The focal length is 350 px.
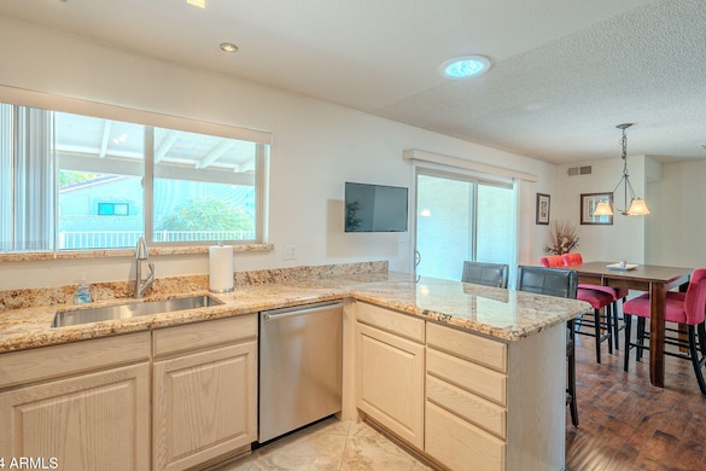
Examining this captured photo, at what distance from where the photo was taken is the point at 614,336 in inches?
145

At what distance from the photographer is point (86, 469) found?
151 centimetres

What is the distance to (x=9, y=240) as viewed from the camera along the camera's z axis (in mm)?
1788

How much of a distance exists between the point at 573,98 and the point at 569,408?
228cm

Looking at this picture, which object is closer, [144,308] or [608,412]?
[144,308]

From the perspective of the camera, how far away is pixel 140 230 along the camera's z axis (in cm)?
215

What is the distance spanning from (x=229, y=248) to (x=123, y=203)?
66cm

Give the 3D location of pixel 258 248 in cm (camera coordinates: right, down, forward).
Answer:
(-66, 9, 247)

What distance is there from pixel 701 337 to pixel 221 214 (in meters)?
3.94

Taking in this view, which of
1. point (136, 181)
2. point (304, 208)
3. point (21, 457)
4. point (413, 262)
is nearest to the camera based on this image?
point (21, 457)

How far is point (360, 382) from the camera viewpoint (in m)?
2.29

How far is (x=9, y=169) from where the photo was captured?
69.8 inches

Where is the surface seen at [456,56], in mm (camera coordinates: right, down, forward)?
(607, -1047, 2029)

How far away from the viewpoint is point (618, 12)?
159cm

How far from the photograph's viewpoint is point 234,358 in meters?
1.88

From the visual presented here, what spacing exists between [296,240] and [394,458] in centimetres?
154

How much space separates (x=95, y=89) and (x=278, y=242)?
4.53 feet

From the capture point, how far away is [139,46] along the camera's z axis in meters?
1.98

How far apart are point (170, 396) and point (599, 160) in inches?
230

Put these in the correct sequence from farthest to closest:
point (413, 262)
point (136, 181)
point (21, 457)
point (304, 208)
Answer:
point (413, 262) → point (304, 208) → point (136, 181) → point (21, 457)

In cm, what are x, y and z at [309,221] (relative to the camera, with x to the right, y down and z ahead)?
(-34, -11, 276)

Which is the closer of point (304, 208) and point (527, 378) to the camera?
point (527, 378)

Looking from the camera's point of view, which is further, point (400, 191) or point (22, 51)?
point (400, 191)
